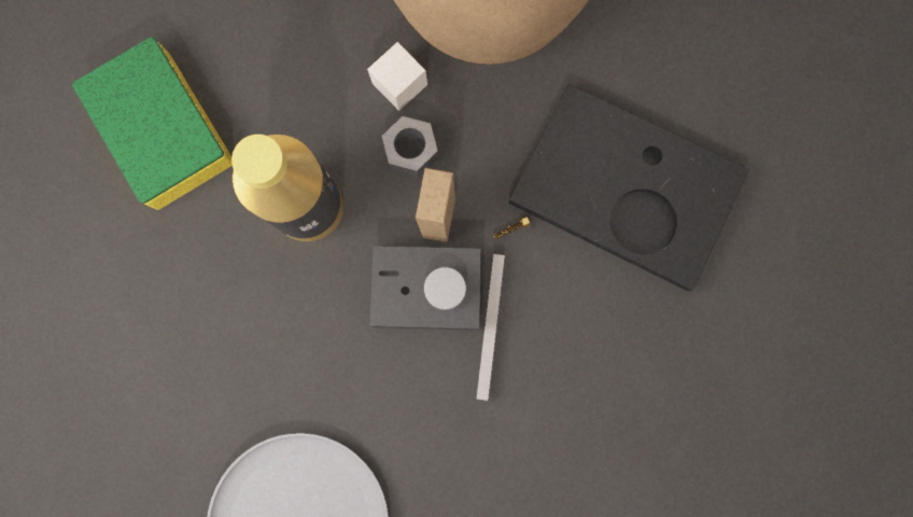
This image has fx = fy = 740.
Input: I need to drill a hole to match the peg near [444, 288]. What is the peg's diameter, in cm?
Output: 3.0
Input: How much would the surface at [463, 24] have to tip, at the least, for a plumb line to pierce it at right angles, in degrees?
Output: 87
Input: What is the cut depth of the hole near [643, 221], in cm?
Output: 0.9
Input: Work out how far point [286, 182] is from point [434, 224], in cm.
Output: 10.4
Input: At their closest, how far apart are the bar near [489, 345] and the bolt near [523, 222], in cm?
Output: 1.2
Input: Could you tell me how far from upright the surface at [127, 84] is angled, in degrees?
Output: 90
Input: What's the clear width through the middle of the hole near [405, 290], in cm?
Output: 0.7
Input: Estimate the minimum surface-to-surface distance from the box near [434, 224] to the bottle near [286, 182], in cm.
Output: 6.6
